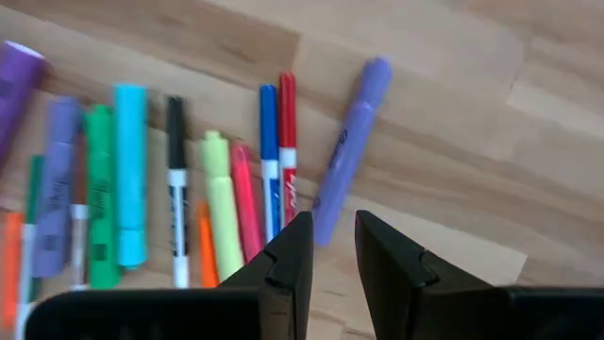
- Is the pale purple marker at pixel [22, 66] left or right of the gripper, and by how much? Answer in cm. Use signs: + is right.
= -18.8
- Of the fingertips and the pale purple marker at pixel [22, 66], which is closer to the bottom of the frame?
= The fingertips.
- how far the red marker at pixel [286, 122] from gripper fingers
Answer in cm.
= 10.3
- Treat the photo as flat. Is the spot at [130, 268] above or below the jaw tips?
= Below.
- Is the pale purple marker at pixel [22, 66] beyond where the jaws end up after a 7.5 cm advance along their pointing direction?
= Yes.
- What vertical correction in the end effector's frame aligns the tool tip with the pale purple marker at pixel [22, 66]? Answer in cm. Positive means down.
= -5.0
